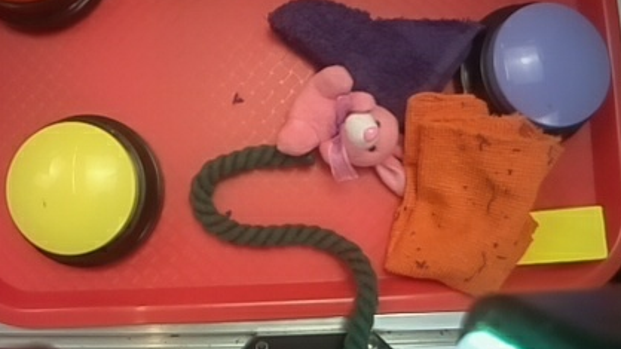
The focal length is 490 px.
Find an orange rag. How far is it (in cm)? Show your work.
Pixel: (477, 164)
Edges: (407, 177), (529, 211)
Apparent size = sqrt((529 - 407)^2 + (211 - 177)^2) = 127 px
True size ≈ 6.7 cm
Depth = focal length * true size / apparent size = 490 * 6.7 / 127 = 25.9 cm
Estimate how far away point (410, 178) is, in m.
0.28
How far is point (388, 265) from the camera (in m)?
0.29
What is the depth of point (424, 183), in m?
0.28
